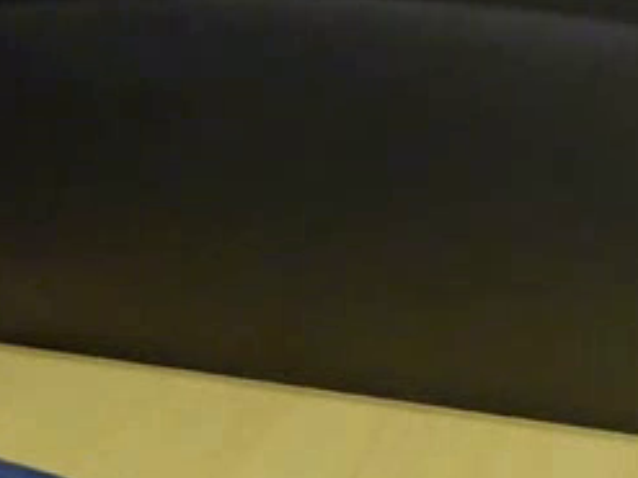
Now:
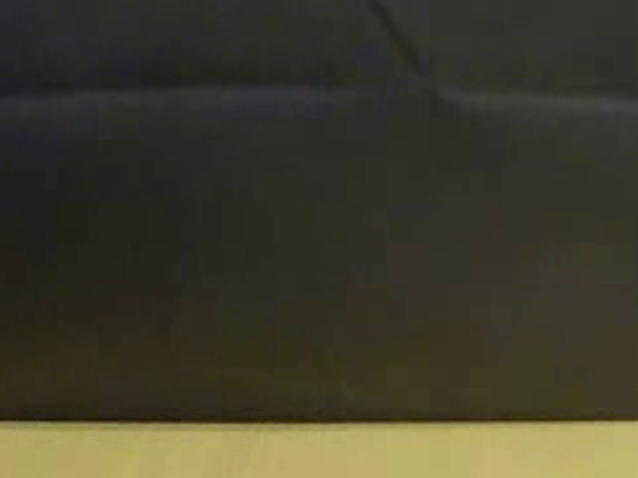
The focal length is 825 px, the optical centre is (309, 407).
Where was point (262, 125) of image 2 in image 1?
out of view
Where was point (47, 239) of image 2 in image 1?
[506, 189]
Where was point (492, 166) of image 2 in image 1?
out of view
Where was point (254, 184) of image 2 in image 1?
out of view
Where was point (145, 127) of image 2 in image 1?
out of view
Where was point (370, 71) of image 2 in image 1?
out of view
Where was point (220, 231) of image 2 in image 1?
out of view
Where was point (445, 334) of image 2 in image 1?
out of view
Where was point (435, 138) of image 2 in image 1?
out of view
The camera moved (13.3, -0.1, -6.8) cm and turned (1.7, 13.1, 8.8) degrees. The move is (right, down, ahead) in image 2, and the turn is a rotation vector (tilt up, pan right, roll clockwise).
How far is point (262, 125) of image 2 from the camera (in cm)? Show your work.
In image 1: out of view, so can't triangulate
Estimated depth: about 38.3 cm
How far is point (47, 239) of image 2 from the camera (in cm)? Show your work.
In image 1: (506, 189)
Lens distortion: too large to triangulate
Estimated depth: about 43.1 cm
